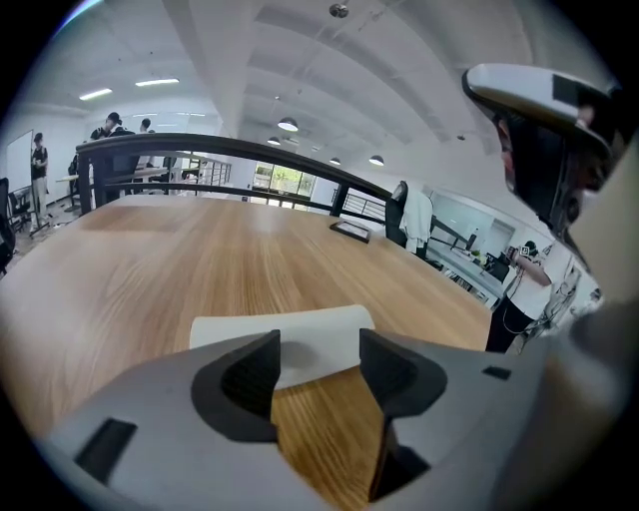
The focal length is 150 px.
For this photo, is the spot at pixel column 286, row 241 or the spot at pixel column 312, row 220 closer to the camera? the spot at pixel column 286, row 241
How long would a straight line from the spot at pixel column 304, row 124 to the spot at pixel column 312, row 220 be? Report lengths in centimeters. ~601.1 cm
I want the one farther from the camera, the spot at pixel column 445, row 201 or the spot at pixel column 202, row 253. the spot at pixel column 445, row 201
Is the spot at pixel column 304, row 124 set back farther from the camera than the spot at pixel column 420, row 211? yes
